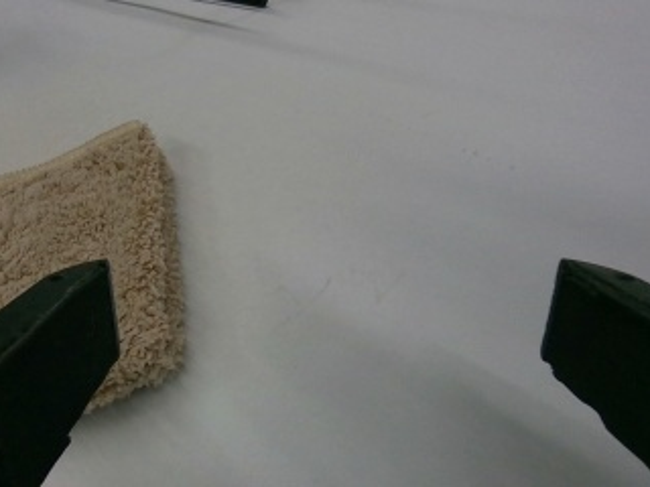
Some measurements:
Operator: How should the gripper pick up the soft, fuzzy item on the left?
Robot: Pinch a corner or edge of the cloth between the fingers and lift it up gently.
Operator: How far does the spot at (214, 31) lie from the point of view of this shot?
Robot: About 27.8 centimeters.
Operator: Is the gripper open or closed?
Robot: The gripper is open, with a wide gap between its two dark fingers.
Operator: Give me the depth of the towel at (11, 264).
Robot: About 16.0 centimeters.
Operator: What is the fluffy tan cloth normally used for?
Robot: Wiping or drying things
